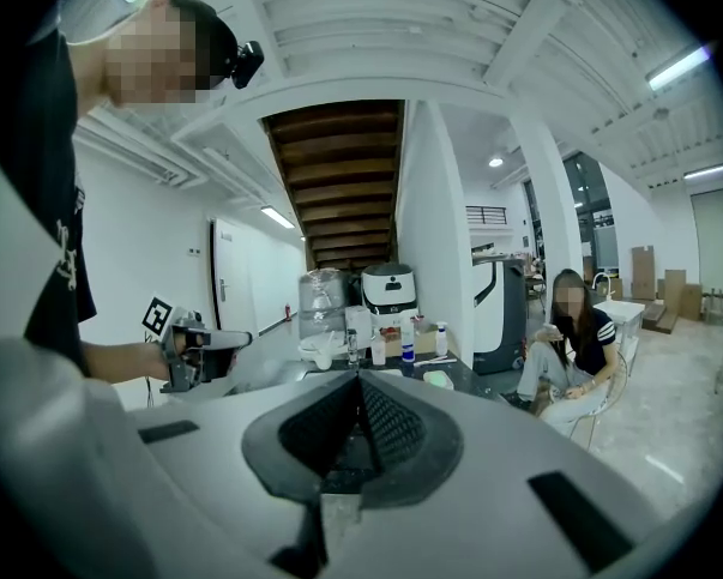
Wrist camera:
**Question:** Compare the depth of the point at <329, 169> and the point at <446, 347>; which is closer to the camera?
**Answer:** The point at <446, 347>.

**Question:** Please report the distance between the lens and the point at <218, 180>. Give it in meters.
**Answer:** ~1.68 metres.

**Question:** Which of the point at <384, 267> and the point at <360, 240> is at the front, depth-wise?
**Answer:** The point at <384, 267>.

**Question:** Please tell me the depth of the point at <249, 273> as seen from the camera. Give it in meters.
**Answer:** ~2.99 metres.

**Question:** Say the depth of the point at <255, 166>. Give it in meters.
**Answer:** ~1.86 metres.

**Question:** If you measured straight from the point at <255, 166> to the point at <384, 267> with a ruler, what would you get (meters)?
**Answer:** ~2.09 metres.

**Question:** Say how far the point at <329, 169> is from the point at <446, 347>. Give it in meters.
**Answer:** ~1.93 metres.

